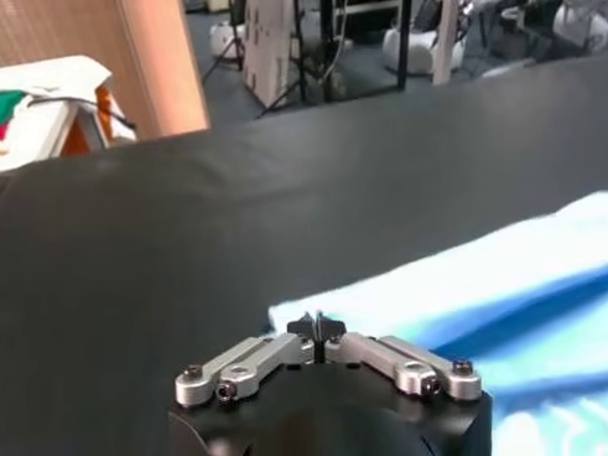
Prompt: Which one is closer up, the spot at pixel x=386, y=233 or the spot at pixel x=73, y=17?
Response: spot at pixel x=386, y=233

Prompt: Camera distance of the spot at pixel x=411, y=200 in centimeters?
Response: 40.4

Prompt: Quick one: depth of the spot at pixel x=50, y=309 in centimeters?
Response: 32.6

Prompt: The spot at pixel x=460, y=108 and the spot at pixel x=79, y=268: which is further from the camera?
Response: spot at pixel x=460, y=108

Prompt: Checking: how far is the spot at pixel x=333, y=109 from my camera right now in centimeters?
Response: 58.5

